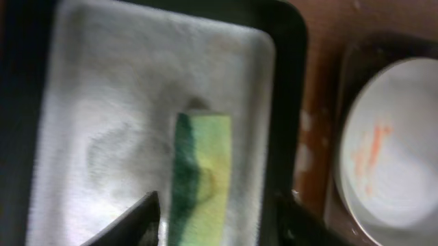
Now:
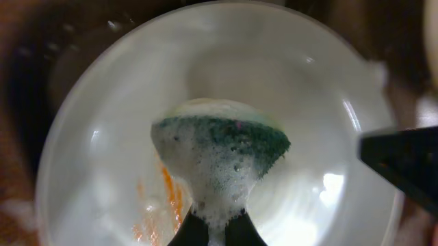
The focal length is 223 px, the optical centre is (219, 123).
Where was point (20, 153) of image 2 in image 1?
[317, 90]
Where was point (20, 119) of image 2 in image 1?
[325, 74]
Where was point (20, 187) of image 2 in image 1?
[309, 107]
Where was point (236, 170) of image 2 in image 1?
out of view
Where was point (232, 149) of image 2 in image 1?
out of view
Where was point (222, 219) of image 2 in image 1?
on the gripper
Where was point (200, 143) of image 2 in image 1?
out of view
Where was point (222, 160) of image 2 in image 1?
out of view
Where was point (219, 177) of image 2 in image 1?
out of view
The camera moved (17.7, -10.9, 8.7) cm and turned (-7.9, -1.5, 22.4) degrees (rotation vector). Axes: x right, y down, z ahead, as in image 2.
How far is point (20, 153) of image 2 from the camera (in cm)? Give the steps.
Match in image 1: (317, 90)
Lens distortion: small
Without the rotation = (317, 90) rotated by (7.9, 1.5, -22.4) degrees = (301, 19)
Shift in x = 301 - 20 = 281 px
Pixels from centre = 301 - 219 = 82 px
Depth = (focal length * move right - pixels from centre * move ahead) / shift = (223 * 17.7 - 82 * 8.7) / 281 = (3947.1 - 713.4) / 281 = 3233.7 / 281 = 11.5 cm
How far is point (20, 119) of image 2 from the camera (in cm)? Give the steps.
Match in image 1: (325, 74)
Lens distortion: small
Without the rotation = (325, 74) rotated by (7.9, 1.5, -22.4) degrees = (303, -1)
Shift in x = 303 - 20 = 283 px
Pixels from centre = 303 - 219 = 84 px
Depth = (focal length * move right - pixels from centre * move ahead) / shift = (223 * 17.7 - 84 * 8.7) / 283 = (3947.1 - 730.8) / 283 = 3216.3 / 283 = 11.4 cm
